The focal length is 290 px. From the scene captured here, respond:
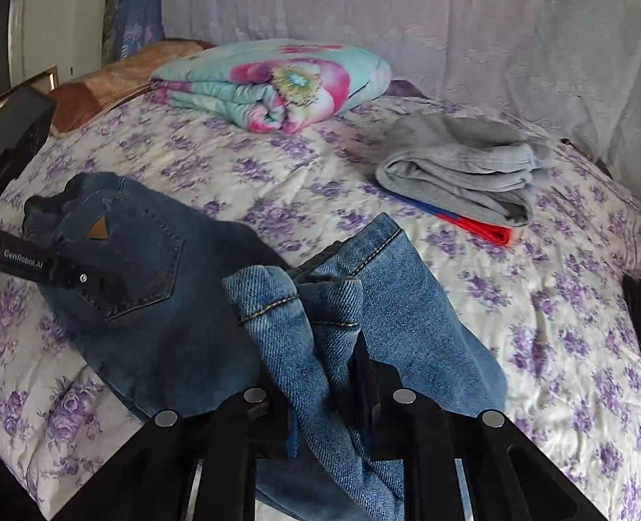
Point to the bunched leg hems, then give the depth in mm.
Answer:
(295, 318), 89 mm

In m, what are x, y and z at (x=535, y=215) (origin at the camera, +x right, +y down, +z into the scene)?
(0.398, -0.086, 0.434)

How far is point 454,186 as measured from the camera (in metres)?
0.34

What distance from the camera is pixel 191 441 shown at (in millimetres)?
65

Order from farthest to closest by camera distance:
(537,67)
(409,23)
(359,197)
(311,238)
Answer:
1. (409,23)
2. (537,67)
3. (359,197)
4. (311,238)

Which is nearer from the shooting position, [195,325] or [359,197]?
[195,325]

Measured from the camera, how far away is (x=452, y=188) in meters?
0.35

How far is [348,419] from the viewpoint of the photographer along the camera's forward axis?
8.8 cm

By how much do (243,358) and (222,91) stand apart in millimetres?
473

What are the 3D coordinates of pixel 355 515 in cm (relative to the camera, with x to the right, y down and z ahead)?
(2.0, 15.2, 12.5)

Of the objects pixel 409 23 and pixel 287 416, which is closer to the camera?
pixel 287 416

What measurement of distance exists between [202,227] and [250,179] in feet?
0.38

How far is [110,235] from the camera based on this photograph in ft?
0.69

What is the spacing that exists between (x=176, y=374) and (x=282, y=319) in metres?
0.14

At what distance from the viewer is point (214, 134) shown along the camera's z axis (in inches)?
16.96

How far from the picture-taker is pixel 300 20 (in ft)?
2.09

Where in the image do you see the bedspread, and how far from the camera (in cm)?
(542, 299), 29.2 cm

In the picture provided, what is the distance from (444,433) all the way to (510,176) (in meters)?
0.35

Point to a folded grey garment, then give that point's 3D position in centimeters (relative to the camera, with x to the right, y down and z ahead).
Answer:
[466, 175], at (18.4, -10.9, 32.7)

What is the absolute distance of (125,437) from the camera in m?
0.14

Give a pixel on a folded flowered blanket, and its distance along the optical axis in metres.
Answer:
(276, 84), 0.395 metres
